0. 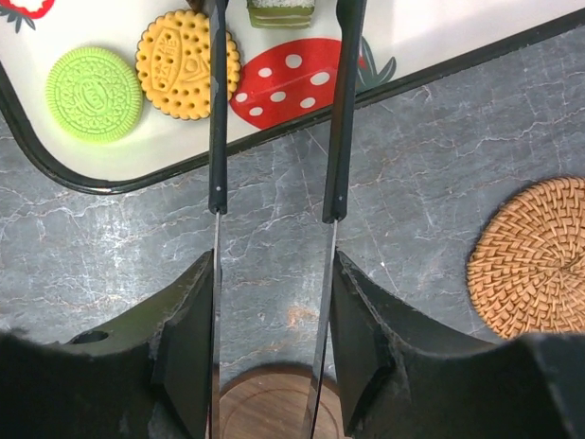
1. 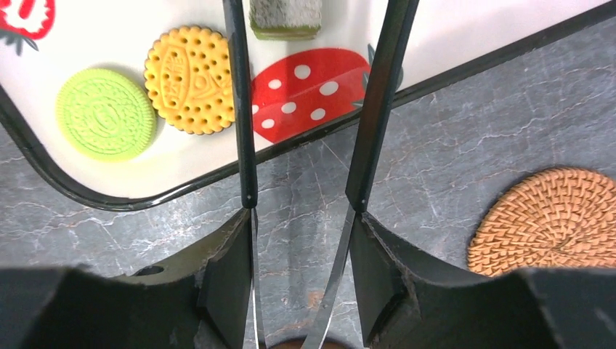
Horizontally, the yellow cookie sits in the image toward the left.
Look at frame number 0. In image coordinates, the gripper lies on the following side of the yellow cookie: right.
